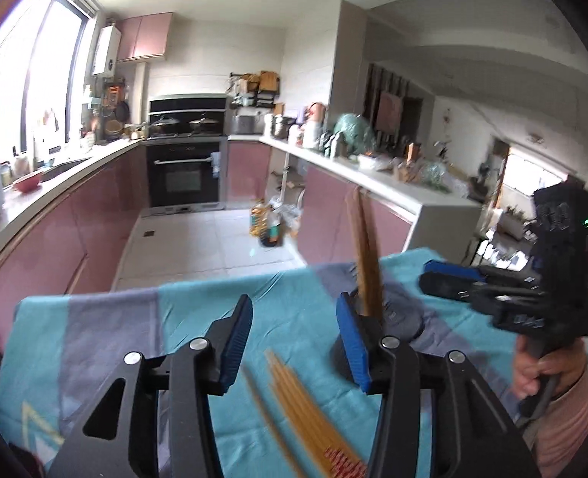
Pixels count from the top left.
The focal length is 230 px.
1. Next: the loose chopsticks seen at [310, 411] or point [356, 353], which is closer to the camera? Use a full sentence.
Looking at the loose chopsticks seen at [310, 411] and point [356, 353], the camera sits closer to point [356, 353].
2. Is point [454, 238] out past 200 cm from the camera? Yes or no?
no
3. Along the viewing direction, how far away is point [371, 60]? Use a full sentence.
Looking through the camera, point [371, 60] is about 271 cm away.
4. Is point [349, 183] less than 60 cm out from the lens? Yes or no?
no
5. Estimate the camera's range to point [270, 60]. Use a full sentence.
The scene depth at point [270, 60] is 228 cm.
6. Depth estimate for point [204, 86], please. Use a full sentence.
From the lens, point [204, 86] is about 215 cm away.
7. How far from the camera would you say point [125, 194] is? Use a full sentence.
Along the camera's viewing axis, point [125, 194] is 155 cm out.
